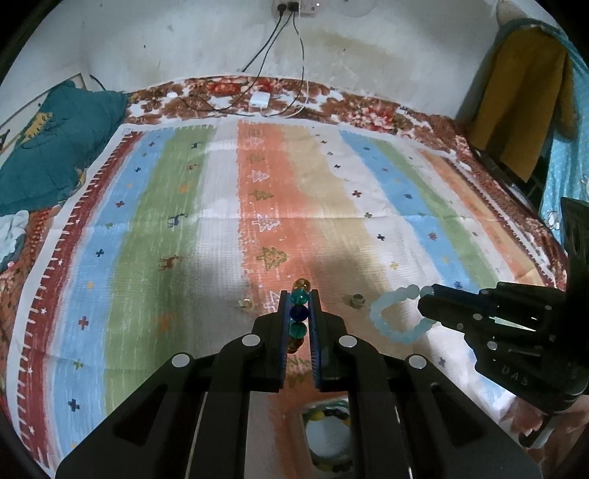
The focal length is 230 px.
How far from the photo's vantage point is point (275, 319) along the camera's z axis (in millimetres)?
97

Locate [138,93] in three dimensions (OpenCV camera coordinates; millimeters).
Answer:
(-659, -621, 601)

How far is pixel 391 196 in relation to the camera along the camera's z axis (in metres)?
0.474

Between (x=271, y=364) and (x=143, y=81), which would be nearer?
(x=271, y=364)

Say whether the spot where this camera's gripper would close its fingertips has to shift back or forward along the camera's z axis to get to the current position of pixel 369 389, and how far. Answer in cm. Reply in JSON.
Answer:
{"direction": "back", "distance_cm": 7.6}

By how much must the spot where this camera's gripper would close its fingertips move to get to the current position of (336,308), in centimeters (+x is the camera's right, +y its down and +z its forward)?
(4.8, 4.8, 14.6)

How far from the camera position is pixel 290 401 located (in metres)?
0.194

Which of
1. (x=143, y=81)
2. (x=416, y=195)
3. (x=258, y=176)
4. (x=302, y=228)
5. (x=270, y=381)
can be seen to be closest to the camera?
(x=270, y=381)

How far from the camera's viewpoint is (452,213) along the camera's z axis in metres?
0.499

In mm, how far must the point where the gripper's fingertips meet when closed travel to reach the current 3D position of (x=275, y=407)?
145

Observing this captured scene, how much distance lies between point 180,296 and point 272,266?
4.99 inches

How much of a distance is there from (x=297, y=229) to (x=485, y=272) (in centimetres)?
43.1

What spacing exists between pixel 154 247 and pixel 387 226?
396mm

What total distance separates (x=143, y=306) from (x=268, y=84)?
36.32 inches

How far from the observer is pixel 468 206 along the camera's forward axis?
56.1 cm

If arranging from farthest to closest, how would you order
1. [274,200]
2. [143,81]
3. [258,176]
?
1. [143,81]
2. [258,176]
3. [274,200]

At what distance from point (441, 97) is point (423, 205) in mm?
1010

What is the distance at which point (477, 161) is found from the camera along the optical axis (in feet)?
2.829

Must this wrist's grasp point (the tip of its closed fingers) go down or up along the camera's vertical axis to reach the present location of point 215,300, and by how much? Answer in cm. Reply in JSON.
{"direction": "down", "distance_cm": 3.3}

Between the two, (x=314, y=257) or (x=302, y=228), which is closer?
(x=314, y=257)

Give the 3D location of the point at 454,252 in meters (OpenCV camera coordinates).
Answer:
(0.331, 0.018, 0.400)

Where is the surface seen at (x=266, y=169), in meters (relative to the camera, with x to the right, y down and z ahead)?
(-0.066, -0.154, 0.451)

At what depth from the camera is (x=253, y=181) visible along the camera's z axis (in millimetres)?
415

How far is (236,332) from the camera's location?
0.233m

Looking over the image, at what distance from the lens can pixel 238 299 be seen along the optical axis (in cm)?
26.1

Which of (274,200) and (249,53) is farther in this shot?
(249,53)

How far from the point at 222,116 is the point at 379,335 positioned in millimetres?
700
